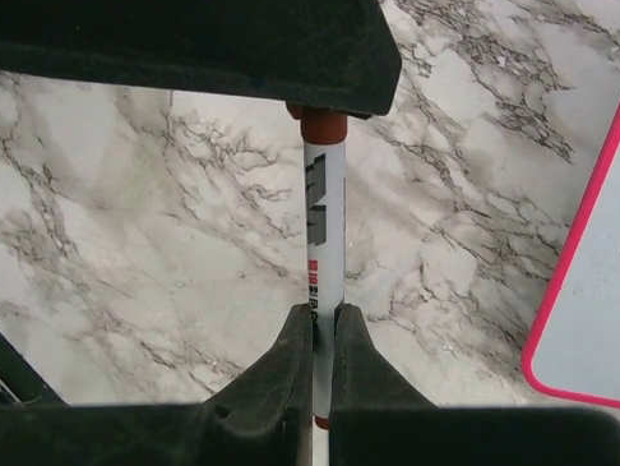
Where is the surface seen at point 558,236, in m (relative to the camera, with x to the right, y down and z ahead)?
(0.178, 0.003, 0.346)

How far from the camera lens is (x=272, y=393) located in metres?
0.08

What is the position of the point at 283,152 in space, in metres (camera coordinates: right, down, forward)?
(-0.019, -0.058, 0.372)

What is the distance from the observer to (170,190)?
1.229 feet

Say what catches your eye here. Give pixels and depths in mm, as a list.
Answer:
- white marker (324,217): 127 mm

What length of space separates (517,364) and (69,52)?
0.34m

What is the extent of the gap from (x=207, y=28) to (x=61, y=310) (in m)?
0.34

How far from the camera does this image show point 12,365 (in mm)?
366

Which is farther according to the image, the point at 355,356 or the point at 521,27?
the point at 521,27

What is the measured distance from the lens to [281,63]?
0.291 feet

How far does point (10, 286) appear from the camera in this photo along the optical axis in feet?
1.23

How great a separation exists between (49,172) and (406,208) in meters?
0.26

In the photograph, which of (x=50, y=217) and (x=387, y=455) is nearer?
(x=387, y=455)

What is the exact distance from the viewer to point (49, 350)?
0.36 meters

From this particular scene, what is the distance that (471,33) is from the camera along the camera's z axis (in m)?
0.37

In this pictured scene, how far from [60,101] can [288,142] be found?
0.573 ft

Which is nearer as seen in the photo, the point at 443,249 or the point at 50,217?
the point at 443,249

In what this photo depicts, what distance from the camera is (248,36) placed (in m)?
0.08
